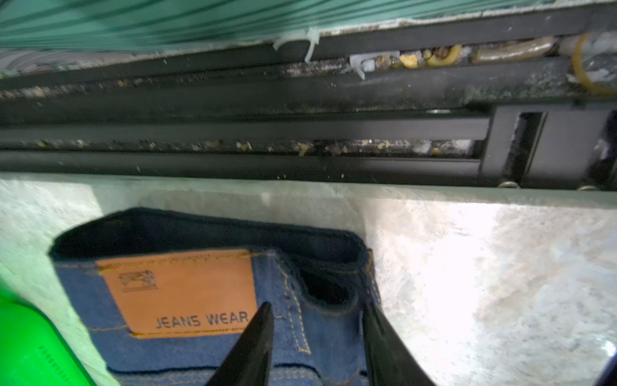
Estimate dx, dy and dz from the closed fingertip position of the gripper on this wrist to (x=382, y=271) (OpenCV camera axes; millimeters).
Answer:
(36, -10, 19)

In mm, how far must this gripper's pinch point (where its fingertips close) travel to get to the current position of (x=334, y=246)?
30

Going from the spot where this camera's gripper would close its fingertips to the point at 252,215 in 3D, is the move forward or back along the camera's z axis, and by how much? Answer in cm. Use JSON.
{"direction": "forward", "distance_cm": 3.0}

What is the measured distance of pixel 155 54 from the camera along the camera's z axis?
0.15 m

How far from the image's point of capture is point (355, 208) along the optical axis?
104 millimetres

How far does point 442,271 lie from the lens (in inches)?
4.13

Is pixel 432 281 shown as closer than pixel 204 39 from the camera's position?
Yes

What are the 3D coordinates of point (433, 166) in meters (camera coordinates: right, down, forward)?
(0.057, -0.010, 0.104)

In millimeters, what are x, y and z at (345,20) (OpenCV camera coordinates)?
(15, -80, 109)

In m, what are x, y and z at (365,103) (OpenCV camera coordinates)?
(0.027, -0.045, 0.120)

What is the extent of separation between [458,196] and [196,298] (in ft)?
0.42

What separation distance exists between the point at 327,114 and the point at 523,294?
0.409 ft

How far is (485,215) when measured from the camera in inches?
3.57

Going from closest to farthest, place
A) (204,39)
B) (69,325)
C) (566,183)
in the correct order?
(566,183)
(204,39)
(69,325)

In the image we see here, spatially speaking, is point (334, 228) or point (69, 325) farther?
point (69, 325)

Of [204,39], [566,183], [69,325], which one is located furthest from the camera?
[69,325]

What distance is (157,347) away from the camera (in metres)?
0.12

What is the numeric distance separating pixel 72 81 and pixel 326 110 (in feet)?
0.74

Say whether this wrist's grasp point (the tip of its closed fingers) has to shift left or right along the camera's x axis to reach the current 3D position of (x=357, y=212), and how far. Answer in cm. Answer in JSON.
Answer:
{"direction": "right", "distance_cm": 2.1}

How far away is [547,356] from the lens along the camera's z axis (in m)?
0.11

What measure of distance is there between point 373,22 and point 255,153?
0.09 m

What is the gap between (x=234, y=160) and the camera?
133mm

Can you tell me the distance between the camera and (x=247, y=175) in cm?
13.1

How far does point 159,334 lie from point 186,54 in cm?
16.2

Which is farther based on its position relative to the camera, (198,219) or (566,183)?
(198,219)

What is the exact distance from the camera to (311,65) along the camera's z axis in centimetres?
12.7

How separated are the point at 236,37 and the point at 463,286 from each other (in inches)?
6.99
